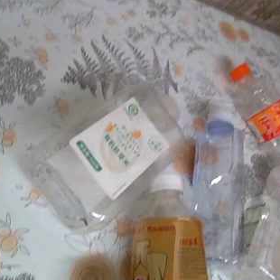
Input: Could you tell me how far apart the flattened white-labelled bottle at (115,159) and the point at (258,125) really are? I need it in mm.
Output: 259mm
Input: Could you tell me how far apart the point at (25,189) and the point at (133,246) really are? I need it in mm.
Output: 106mm
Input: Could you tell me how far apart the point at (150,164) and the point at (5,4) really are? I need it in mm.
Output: 223mm
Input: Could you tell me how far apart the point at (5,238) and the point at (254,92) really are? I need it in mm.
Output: 359mm
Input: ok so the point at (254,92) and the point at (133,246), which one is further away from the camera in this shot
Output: the point at (254,92)
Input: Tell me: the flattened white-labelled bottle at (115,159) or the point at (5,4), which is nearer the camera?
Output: the flattened white-labelled bottle at (115,159)
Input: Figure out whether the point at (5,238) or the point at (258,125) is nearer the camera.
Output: the point at (5,238)
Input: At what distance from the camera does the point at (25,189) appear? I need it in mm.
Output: 311mm
